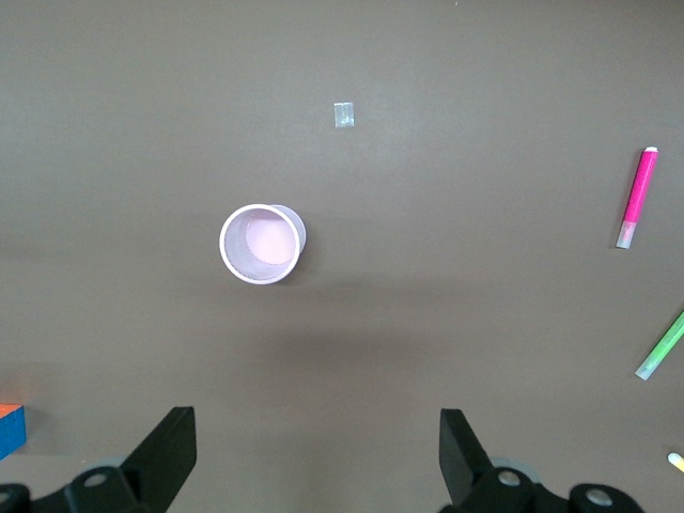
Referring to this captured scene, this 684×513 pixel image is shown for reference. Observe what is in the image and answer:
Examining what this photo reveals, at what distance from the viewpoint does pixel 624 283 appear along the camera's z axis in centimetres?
55.3

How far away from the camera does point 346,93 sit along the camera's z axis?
511 mm

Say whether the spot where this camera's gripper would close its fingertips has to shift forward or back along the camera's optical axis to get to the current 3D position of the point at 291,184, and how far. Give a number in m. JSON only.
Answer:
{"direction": "forward", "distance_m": 0.371}

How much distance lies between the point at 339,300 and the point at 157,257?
25.2 cm

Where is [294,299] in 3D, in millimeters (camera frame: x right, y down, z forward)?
(-69, 53, 566)

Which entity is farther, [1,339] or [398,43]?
[1,339]

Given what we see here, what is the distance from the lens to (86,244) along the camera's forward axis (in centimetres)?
55.5

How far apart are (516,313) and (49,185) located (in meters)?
0.647

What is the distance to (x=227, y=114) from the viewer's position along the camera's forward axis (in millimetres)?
518

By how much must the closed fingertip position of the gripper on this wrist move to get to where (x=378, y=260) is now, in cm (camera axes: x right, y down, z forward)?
(5.5, -6.3, 38.9)

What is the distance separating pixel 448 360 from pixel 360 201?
0.831 feet

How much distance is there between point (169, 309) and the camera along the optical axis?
1.876 feet

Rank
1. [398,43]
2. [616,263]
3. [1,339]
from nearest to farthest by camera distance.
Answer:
[398,43] < [616,263] < [1,339]

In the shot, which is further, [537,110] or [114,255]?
[114,255]

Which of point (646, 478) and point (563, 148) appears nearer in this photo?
point (563, 148)

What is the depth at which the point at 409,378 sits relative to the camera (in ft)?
1.921

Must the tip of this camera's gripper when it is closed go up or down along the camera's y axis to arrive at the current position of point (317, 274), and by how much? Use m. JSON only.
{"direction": "up", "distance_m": 0.045}

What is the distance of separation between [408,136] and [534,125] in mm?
158

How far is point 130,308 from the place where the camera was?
57.2 cm

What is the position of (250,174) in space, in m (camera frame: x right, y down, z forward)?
(-0.122, -0.111, 0.533)

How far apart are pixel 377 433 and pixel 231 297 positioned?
28.9cm

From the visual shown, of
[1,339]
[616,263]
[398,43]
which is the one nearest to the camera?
[398,43]

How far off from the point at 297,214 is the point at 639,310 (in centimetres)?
48.2

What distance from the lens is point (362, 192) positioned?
536mm

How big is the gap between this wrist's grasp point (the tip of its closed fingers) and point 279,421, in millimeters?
479

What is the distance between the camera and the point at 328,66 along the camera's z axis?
1.657ft

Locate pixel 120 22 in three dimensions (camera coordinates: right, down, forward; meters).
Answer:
(-0.274, -0.290, 0.499)
